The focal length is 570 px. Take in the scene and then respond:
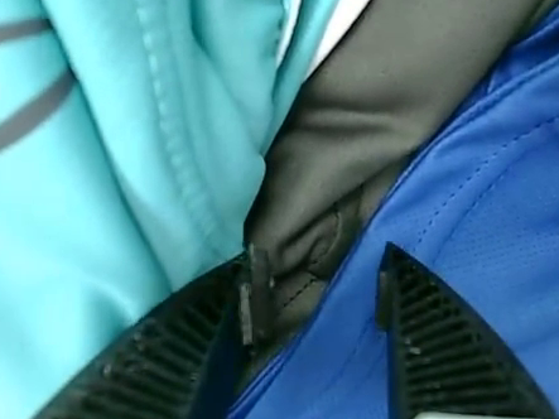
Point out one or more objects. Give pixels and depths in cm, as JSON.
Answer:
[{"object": "teal shirt", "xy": [53, 67], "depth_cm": 7.8}]

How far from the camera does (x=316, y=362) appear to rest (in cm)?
13.8

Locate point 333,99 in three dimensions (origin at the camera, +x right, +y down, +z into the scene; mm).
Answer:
(12, -24, 122)

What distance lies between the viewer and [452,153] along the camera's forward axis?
121mm

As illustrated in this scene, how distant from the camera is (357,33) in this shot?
0.11 meters

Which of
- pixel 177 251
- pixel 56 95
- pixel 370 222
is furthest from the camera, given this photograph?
pixel 370 222

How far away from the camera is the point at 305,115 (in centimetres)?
12.5

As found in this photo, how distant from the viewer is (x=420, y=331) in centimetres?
9.9

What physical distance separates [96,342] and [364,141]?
67 millimetres

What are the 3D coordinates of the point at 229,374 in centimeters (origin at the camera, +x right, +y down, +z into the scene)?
(-0.9, 3.1, 11.1)

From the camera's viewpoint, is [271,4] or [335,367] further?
[335,367]

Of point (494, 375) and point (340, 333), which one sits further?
point (340, 333)

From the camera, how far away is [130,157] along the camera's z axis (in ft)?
0.28

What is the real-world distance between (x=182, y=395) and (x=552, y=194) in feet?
0.30

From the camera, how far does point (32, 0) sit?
7.4 centimetres

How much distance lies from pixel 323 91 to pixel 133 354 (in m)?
0.06

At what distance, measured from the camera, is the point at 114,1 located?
0.240 feet

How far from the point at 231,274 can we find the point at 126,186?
1.38 inches
